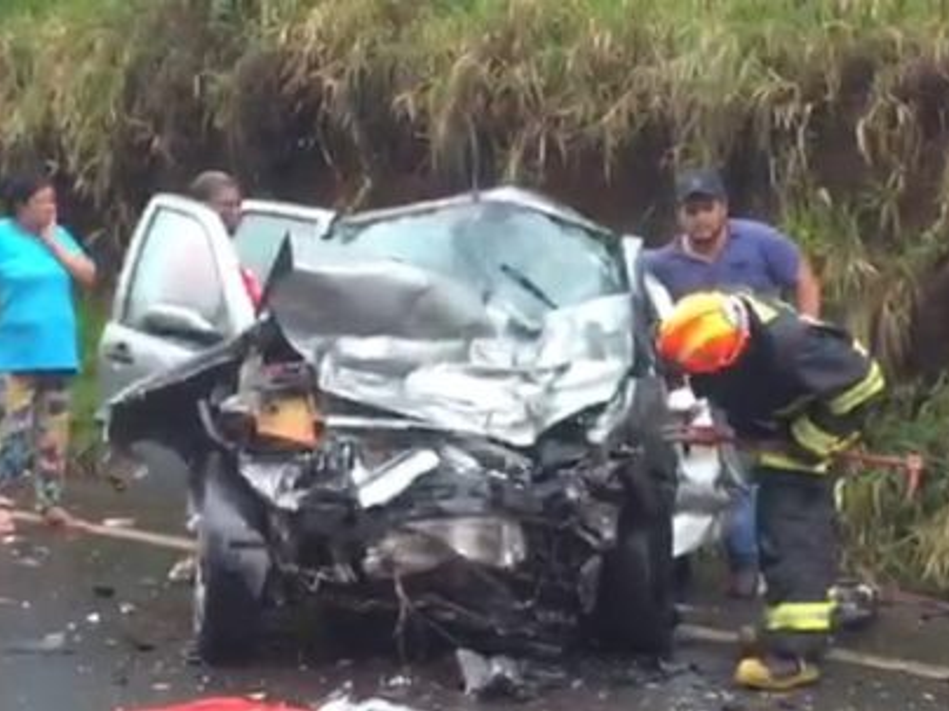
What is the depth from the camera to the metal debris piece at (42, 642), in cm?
970.3
